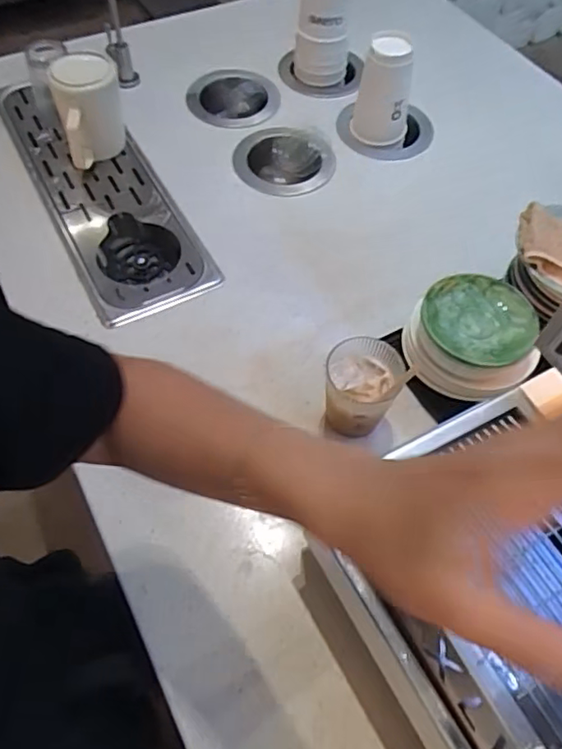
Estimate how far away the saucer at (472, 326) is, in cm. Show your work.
Edge pixels: (420, 320), (538, 320)
Actual size ≈ 12.6 cm
Size in the image = 538 − 420 = 118 px
Focal length ≈ 580 px
Depth = focal length × actual size ÷ size in the image = 580 × 12.6 ÷ 118 = 61.9 cm
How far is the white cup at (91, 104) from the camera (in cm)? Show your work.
Edge pixels: (74, 53), (109, 160)
Actual size ≈ 15.9 cm
Size in the image = √((109 − 74)² + (160 − 53)²) = 113 px
Depth = focal length × actual size ÷ size in the image = 580 × 15.9 ÷ 113 = 81.6 cm
